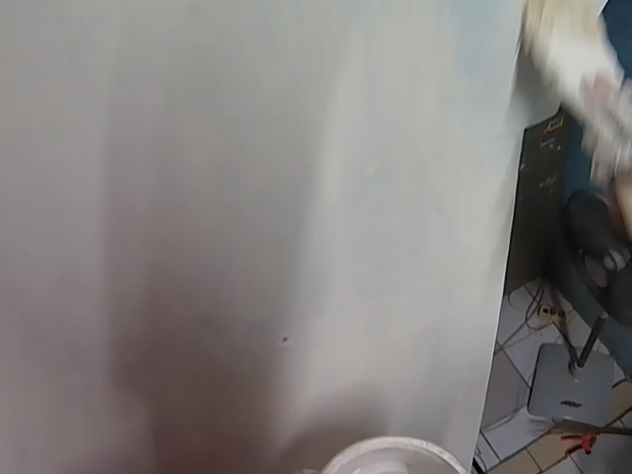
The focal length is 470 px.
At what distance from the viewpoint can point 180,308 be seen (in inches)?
12.99

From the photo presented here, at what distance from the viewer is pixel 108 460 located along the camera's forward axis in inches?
16.39

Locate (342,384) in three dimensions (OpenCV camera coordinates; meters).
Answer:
(0.025, 0.154, 0.478)

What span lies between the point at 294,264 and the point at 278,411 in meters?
0.211

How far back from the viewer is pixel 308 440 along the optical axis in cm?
54.5

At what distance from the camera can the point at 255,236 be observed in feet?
1.022

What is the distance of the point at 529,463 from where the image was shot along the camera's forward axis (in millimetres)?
1626

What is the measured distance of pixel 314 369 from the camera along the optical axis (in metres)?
0.437

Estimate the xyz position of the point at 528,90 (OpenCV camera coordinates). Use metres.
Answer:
(0.148, -0.107, 0.301)

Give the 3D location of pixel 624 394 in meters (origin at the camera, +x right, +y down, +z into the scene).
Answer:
(1.319, 0.696, 1.655)

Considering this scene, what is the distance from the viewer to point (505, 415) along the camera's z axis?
1808 millimetres

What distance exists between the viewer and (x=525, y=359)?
6.299 ft

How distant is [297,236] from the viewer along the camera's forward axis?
0.325 meters
